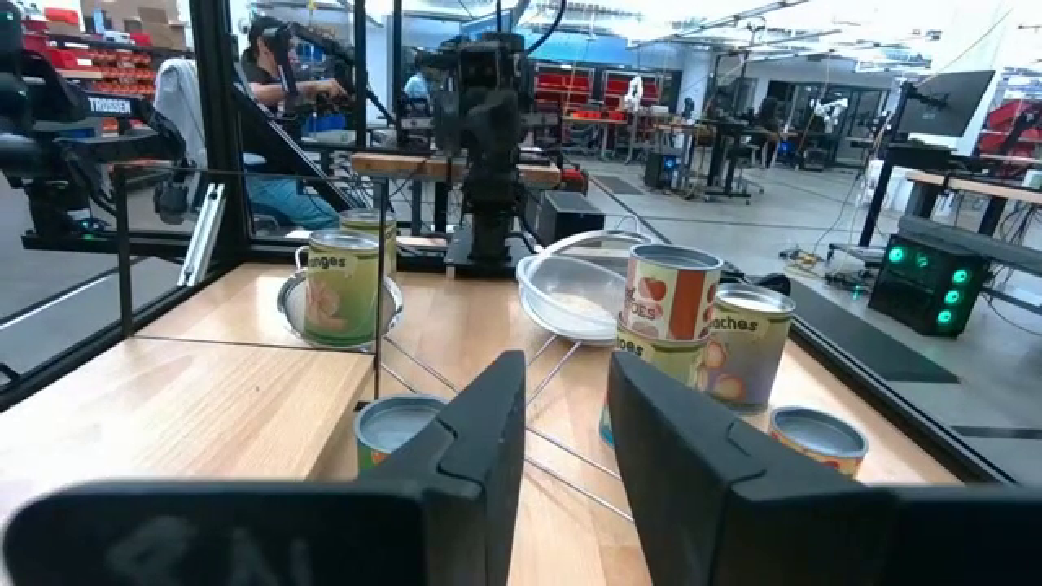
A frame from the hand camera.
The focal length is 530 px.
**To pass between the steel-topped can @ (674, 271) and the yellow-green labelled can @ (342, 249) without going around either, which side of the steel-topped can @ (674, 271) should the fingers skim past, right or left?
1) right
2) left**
2) left

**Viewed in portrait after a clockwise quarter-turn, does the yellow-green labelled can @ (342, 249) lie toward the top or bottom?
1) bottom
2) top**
2) top

